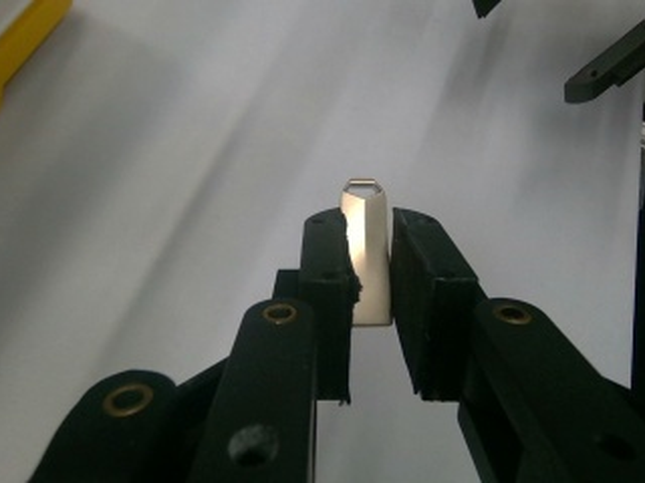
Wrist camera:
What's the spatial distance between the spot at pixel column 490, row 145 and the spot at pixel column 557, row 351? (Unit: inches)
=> 9.0
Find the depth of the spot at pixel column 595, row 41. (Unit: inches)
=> 12.6
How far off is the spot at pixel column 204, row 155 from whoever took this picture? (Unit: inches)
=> 9.0
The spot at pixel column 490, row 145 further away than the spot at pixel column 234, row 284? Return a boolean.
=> True
